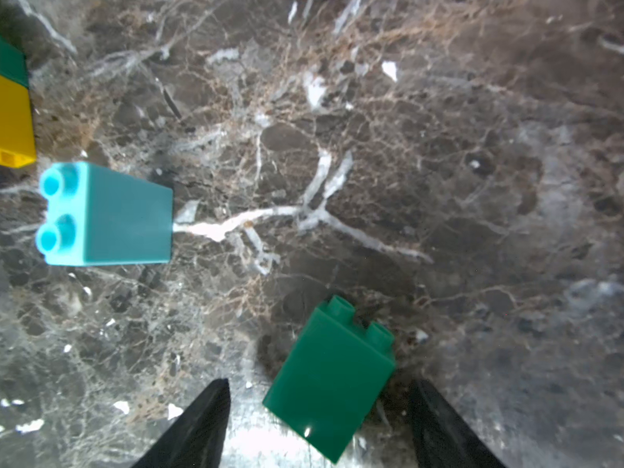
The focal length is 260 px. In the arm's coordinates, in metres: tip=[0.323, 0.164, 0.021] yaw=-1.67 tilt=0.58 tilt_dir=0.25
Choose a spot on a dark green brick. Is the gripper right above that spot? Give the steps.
Dark green brick: pixel (332, 380)
Spot straight below the gripper: (318, 390)
Error right in the picture ≈ 0.005 m
Error up in the picture ≈ 0.006 m
Picture right, in the arm's axes = (cos(yaw), sin(yaw)) = (cos(-1.67), sin(-1.67)) = (-0.099, -0.995)
Picture up, in the arm's axes = (-sin(yaw), cos(yaw)) = (0.995, -0.099)
Move = error right · picture right + error up · picture up = 0.005 · (-0.099, -0.995) + 0.006 · (0.995, -0.099) = (0.005, -0.006) m
Goal = tip + move = (0.323, 0.164) + (0.005, -0.006) = (0.328, 0.158) m
Distance to move = √(0.005² + (-0.006)²) = 0.008 m
Lined up (within 0.02 m)? 0.008 < 0.02, so yes
